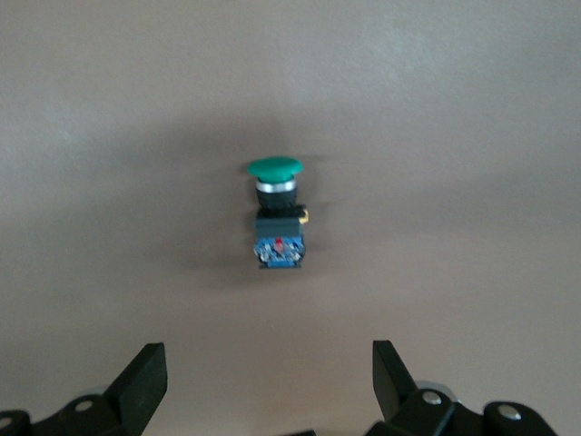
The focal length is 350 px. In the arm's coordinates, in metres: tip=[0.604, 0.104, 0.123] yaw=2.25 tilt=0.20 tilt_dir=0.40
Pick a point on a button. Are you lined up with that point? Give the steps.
Button: at (277, 214)
Going straight down, the gripper lands at: (283, 260)
Gap right in the picture ≈ -0.004 m
Gap up in the picture ≈ 0.034 m
Picture right, in the arm's axes = (cos(yaw), sin(yaw)) = (cos(2.25), sin(2.25)) = (-0.628, 0.778)
Picture up, in the arm's axes = (-sin(yaw), cos(yaw)) = (-0.778, -0.628)
Move = gap right * picture right + gap up * picture up = -0.004 * (-0.628, 0.778) + 0.034 * (-0.778, -0.628) = (-0.024, -0.024) m
Goal = tip + move = (0.604, 0.104) + (-0.024, -0.024) = (0.580, 0.080) m
Length of the move = sqrt((-0.024)^2 + (-0.024)^2) = 0.034 m
Lined up (within 0.02 m)? 0.034 >= 0.02, so no
